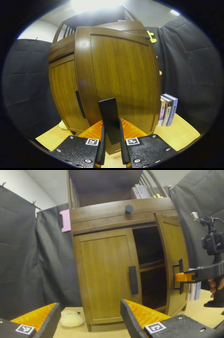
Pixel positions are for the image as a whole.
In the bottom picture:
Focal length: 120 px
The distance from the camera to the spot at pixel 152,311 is 10.8 cm.
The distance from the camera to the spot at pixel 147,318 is 9.9 cm.
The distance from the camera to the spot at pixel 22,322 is 6.6 cm.
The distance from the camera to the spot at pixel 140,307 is 12.0 cm.
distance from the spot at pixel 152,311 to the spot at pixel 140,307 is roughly 1.6 cm
